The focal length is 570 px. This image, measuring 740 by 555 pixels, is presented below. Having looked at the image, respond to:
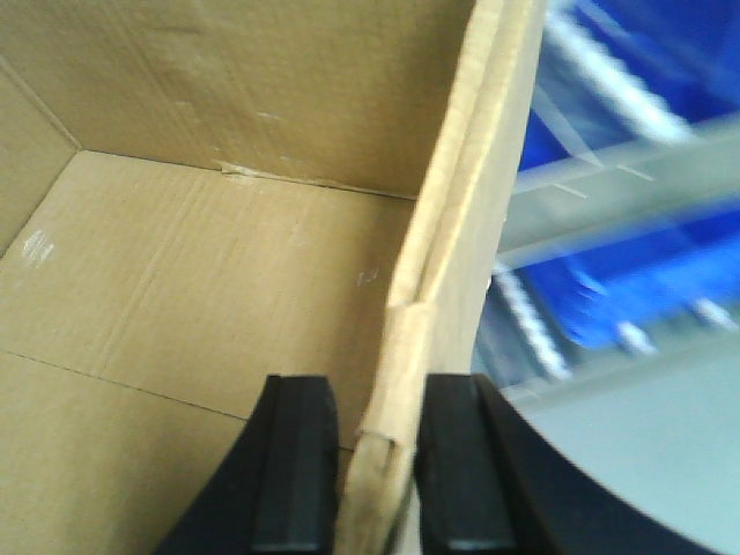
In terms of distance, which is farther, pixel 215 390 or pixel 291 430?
pixel 215 390

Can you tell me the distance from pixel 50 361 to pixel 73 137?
0.526 ft

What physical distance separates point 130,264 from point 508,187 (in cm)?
24.6

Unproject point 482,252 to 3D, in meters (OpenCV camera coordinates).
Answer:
(0.034, -0.002, 0.167)

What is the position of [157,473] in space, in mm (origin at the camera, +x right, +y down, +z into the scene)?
(-108, 110, 286)

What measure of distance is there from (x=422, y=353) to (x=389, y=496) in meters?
0.02

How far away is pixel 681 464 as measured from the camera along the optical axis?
1027mm

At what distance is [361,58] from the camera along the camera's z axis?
10.07 inches

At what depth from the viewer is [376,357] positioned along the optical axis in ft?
0.96

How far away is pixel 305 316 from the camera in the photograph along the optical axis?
31.5 cm

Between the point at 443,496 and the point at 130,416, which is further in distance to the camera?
the point at 130,416

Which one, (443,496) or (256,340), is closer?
(443,496)

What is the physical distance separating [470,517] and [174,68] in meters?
0.28

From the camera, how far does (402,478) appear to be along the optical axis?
0.09 meters

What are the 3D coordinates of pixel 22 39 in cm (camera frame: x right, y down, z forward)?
(-19.0, -12.0, 30.7)

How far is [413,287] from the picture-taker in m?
0.10

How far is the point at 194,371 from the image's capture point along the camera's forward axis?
310 millimetres

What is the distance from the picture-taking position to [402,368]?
9.5cm

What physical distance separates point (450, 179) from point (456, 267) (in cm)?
1.8

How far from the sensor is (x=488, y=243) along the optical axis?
0.589ft

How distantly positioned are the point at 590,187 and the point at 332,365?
10.94 inches
